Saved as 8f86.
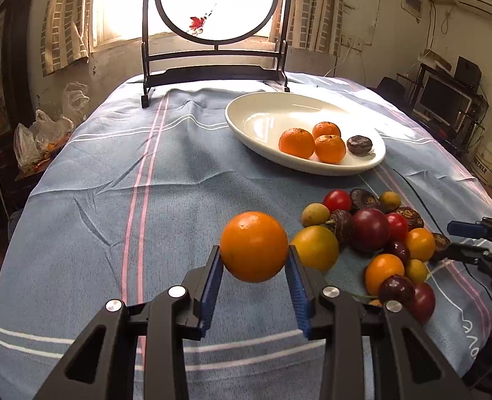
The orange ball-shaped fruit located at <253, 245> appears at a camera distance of 4.0 inches.
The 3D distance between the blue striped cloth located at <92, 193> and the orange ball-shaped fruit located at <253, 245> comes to 8.2 inches.
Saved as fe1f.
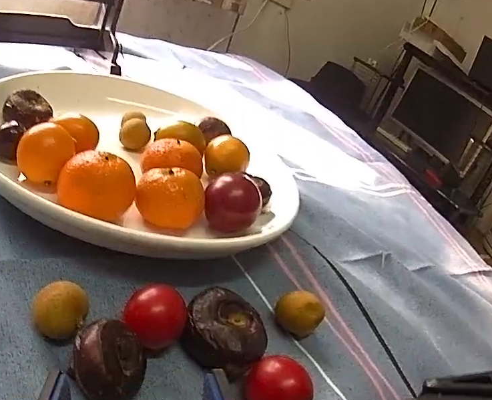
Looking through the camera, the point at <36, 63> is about 18.2 inches away.
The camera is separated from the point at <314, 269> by 11.6 inches.
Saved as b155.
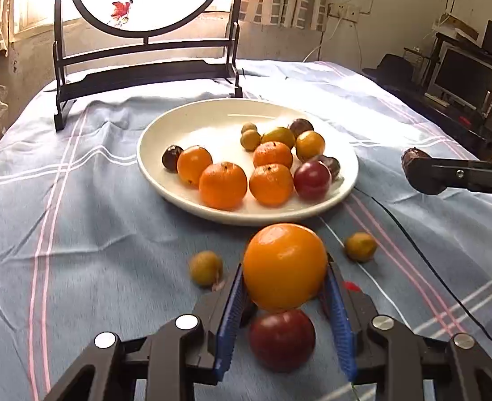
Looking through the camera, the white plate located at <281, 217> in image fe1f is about 11.3 inches away.
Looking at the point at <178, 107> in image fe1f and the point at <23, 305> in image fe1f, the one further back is the point at <178, 107> in image fe1f.
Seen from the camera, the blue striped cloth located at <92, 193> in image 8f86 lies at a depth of 7.9 inches.
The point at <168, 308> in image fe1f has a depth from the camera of 6.8 inches.
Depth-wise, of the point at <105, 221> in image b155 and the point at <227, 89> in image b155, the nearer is the point at <105, 221> in image b155.
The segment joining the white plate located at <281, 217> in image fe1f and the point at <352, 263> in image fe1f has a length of 3.6 inches.
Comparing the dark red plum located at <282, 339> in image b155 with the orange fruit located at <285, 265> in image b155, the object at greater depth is the dark red plum.
